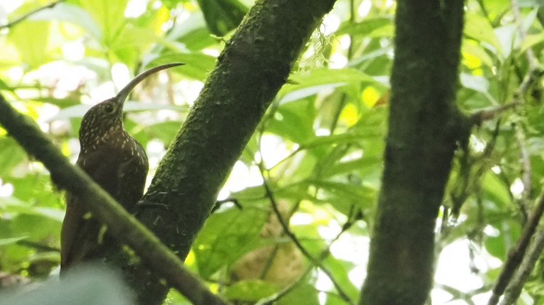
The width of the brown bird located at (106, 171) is 5.0 centimeters.
